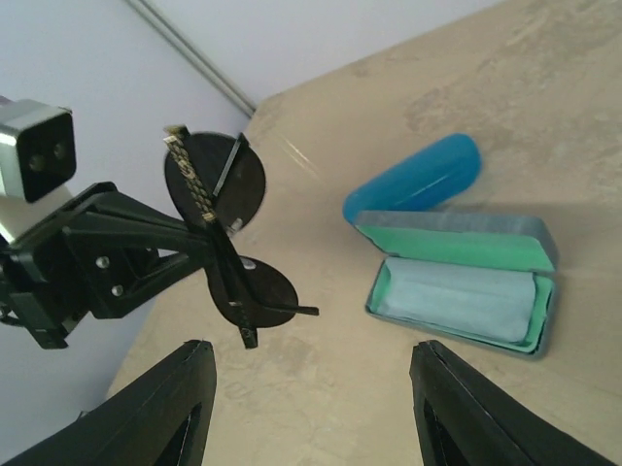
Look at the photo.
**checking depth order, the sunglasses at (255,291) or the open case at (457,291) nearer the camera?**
the sunglasses

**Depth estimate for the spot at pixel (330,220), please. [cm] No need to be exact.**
approximately 52 cm

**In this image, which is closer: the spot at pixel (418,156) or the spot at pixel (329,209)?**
the spot at pixel (418,156)

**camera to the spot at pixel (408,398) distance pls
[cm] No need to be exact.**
approximately 33 cm

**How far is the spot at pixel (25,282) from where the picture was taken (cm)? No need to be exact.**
approximately 20 cm

